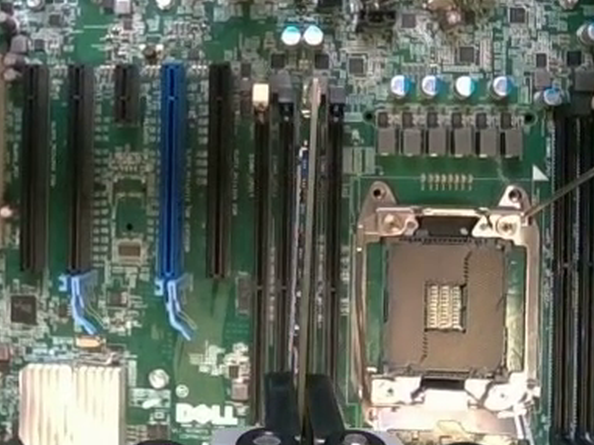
Prompt: how wide the processor socket is?
1. 37mm
2. 157mm
3. 77mm
4. 320mm
Response: 3

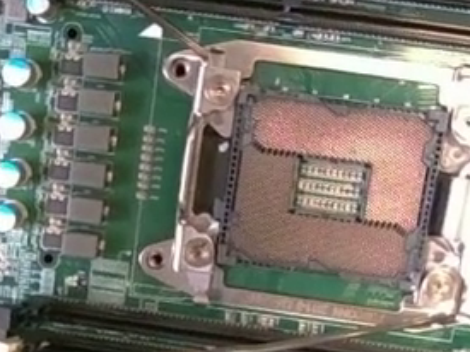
Prompt: how wide the empty processor socket is?
1. 41mm
2. 57mm
Response: 2

